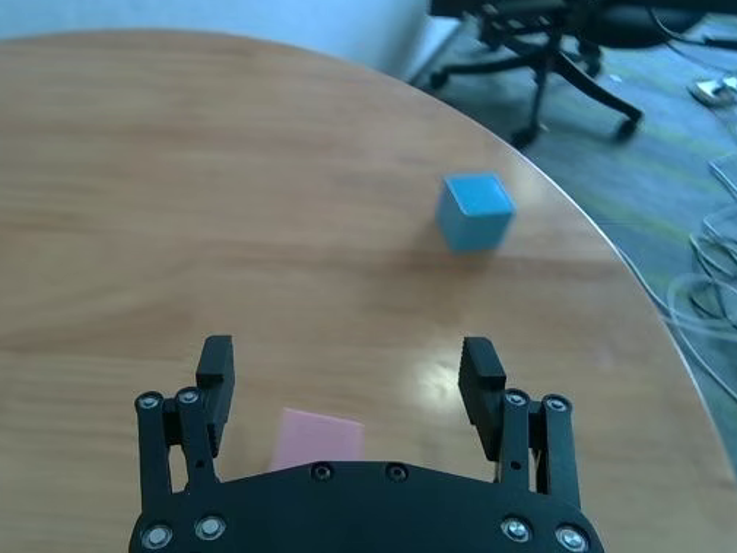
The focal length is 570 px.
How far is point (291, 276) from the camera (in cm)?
30.1
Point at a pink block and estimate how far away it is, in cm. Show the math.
Location: (318, 441)
Endpoints: (278, 439), (364, 439)
Size in pixels = 364 − 278 = 86 px
True size ≈ 3.2 cm
Depth = focal length × true size / size in pixels = 570 × 3.2 / 86 = 21.2 cm
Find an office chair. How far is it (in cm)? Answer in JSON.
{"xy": [549, 57], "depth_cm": 168.9}
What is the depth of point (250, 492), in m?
0.103
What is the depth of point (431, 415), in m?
0.250
